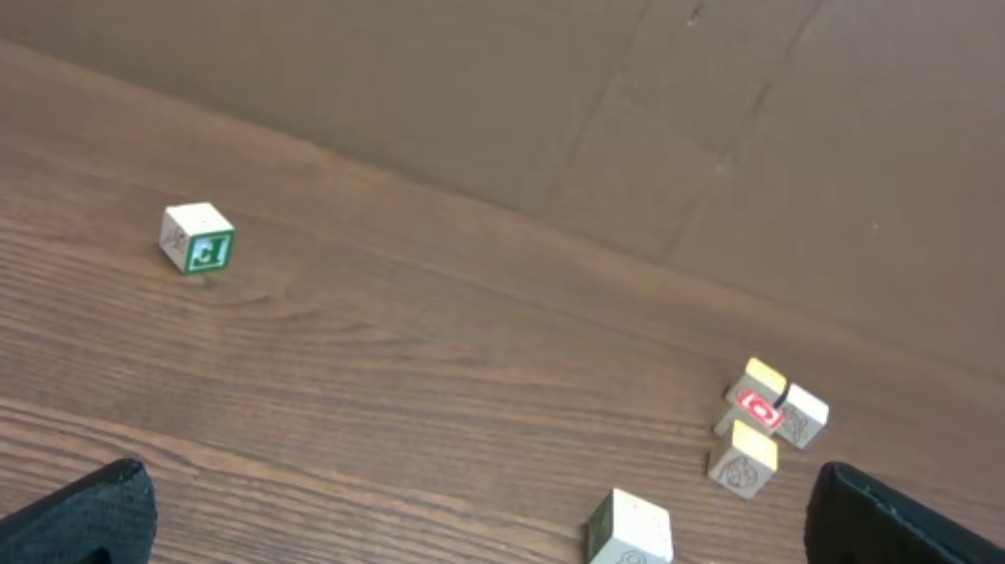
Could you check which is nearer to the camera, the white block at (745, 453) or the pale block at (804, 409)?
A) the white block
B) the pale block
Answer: A) the white block
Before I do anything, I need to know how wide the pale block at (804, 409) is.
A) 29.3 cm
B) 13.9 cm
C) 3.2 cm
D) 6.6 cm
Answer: C) 3.2 cm
